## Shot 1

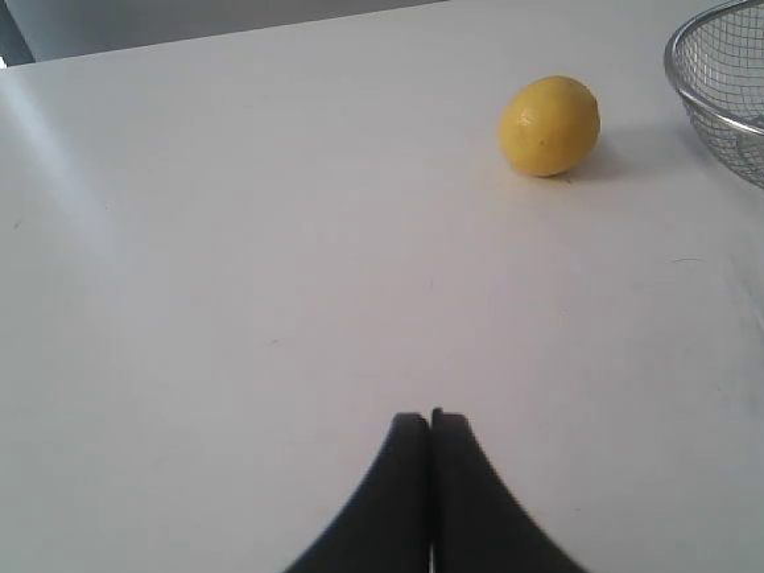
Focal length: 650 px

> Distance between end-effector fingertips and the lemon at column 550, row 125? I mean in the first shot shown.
11.5 inches
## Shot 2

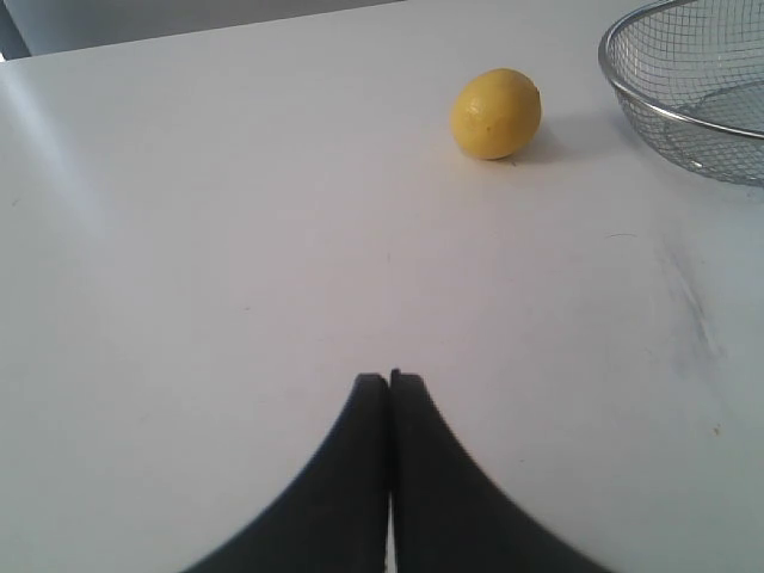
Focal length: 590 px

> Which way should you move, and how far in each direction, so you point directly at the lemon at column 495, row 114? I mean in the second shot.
2.8 inches to the right, then 1.1 inches up
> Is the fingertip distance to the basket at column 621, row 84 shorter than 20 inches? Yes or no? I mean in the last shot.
yes
